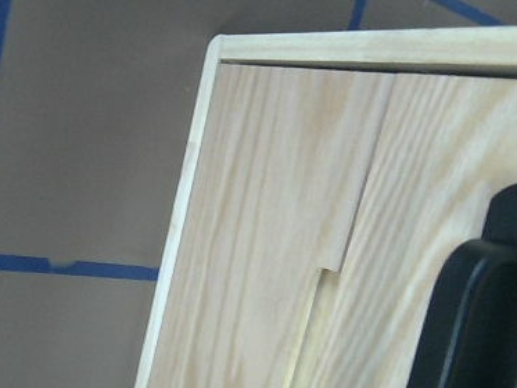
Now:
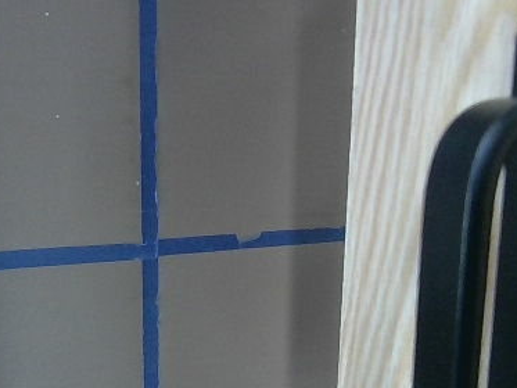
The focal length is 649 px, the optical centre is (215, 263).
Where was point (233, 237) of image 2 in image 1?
[45, 261]
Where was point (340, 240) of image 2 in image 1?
[148, 281]
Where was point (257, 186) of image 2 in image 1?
[77, 218]
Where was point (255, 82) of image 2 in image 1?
[92, 121]
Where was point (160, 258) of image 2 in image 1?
out of view
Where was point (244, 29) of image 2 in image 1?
[90, 69]
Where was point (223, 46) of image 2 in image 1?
[66, 80]
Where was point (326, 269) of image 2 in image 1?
[133, 309]
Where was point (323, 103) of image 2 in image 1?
[156, 154]
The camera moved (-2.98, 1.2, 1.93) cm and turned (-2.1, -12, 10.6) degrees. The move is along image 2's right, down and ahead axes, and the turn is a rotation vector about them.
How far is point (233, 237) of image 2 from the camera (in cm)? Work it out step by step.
In image 1: (45, 261)
Lens distortion: small
Corrected for the turn = (45, 261) rotated by (2.1, 12, -10.6) degrees = (184, 256)
Disparity in x = 184 - 233 = -49 px
Pixels from centre = 184 - 215 = -31 px
Depth = (focal length * move right - pixels from centre * move ahead) / disparity = (649 * (-2.98) - (-31) * 1.93) / (-49) = (-1934.02 - (-59.83)) / (-49) = -1874.19 / (-49) = 38.2 cm
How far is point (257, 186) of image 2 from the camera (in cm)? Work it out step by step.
In image 1: (77, 218)
Lens distortion: small
Corrected for the turn = (77, 218) rotated by (2.1, 12, -10.6) degrees = (206, 209)
Disparity in x = 206 - 257 = -51 px
Pixels from centre = 206 - 215 = -9 px
Depth = (focal length * move right - pixels from centre * move ahead) / disparity = (649 * (-2.98) - (-9) * 1.93) / (-51) = (-1934.02 - (-17.37)) / (-51) = -1916.65 / (-51) = 37.6 cm
